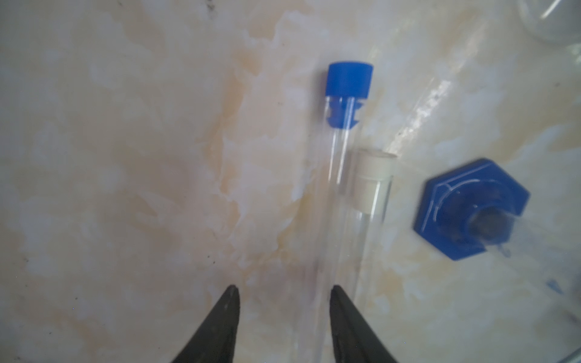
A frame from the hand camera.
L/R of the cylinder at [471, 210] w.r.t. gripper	right
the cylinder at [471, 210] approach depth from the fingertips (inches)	0.2
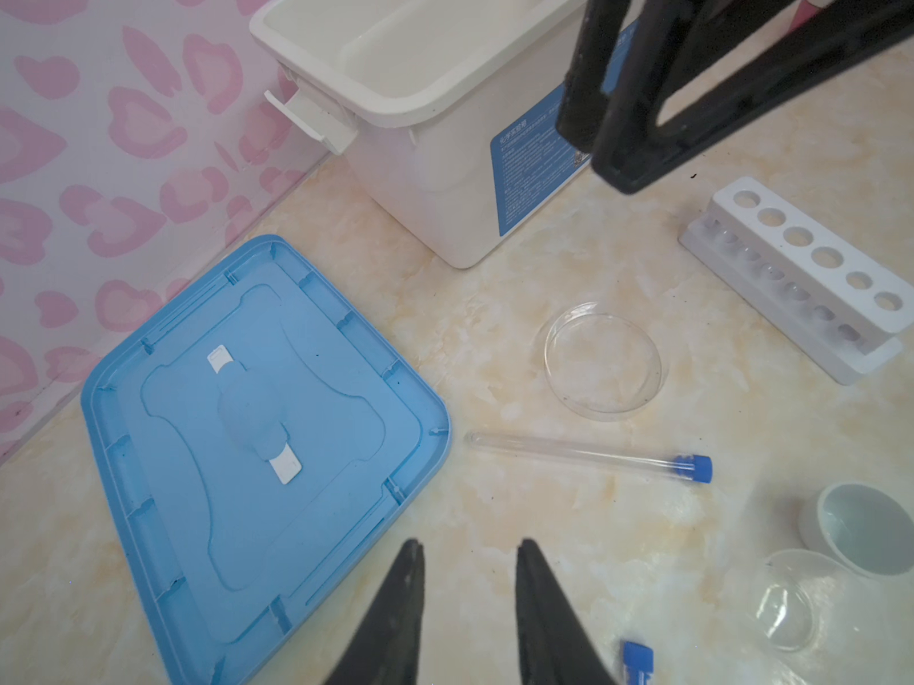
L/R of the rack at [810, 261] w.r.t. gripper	right
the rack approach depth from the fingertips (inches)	7.3
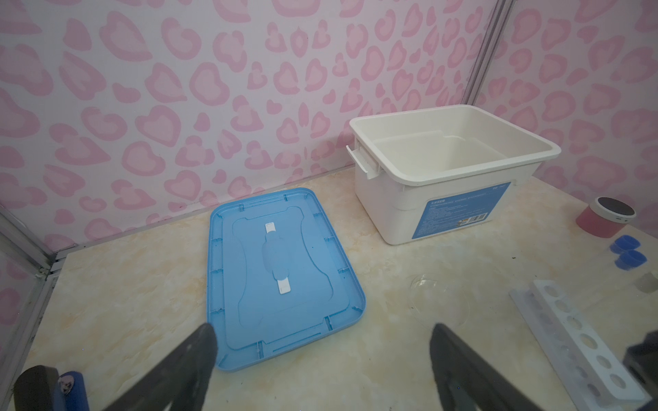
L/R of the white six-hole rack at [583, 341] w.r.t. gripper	right
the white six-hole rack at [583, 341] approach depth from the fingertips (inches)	5.1
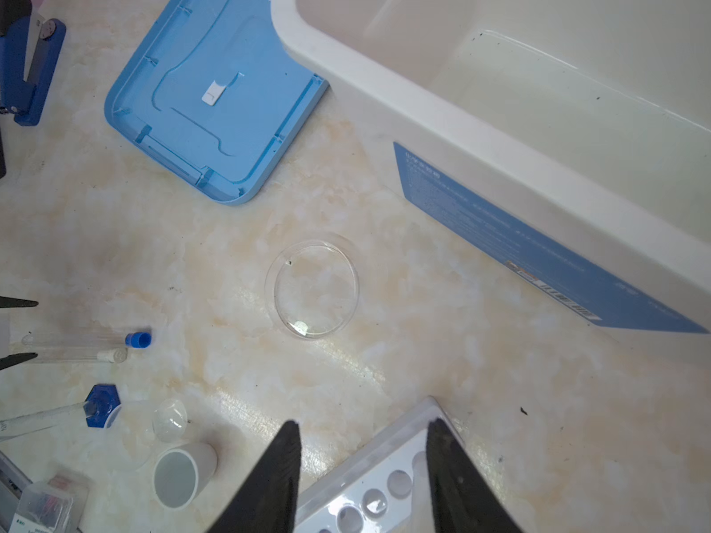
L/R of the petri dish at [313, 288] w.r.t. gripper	left
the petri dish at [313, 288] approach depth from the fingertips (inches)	7.7
